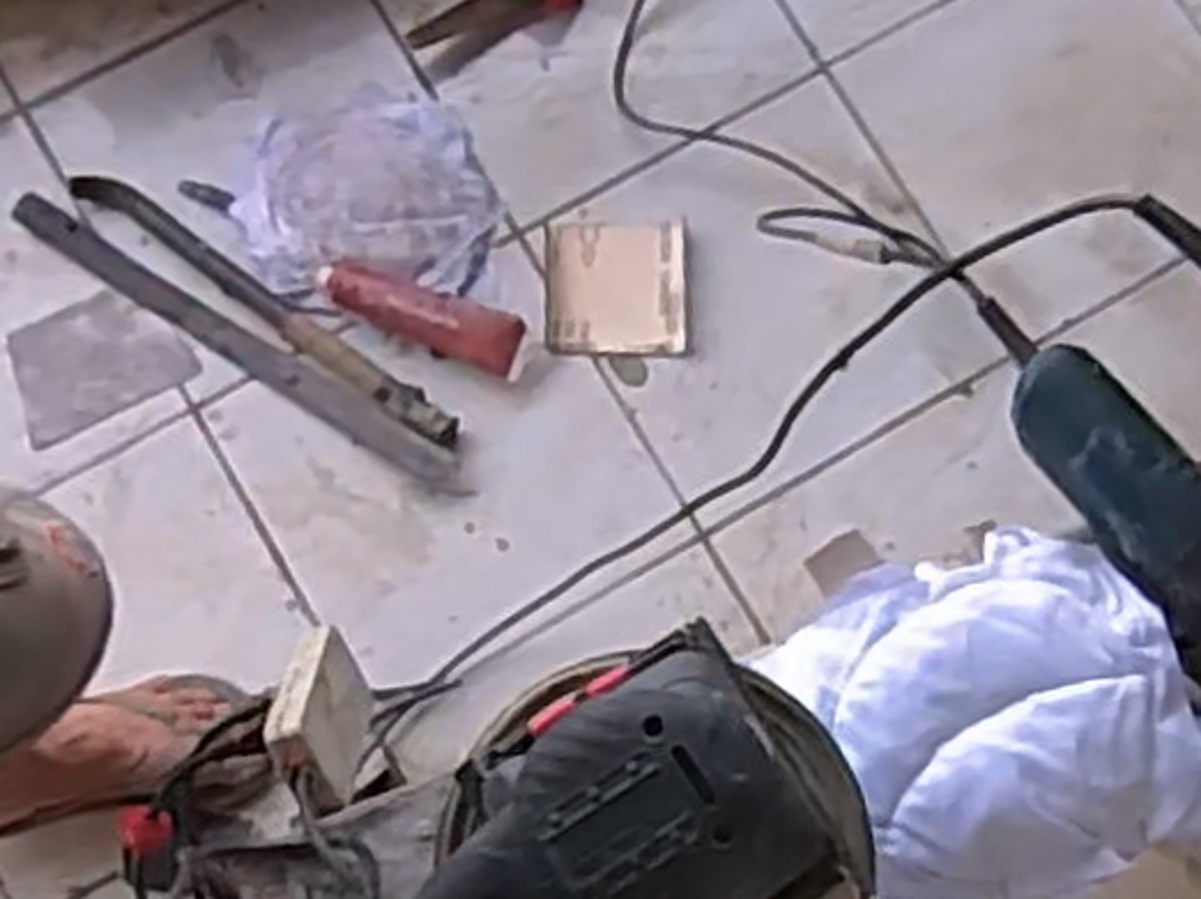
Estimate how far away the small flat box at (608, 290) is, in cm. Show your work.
Edges: (545, 290), (689, 290)
True size ≈ 12.2 cm
Apparent size = 689 − 545 = 144 px
Focal length ≈ 1620 px
Depth = focal length × true size / apparent size = 1620 × 12.2 / 144 = 137.2 cm
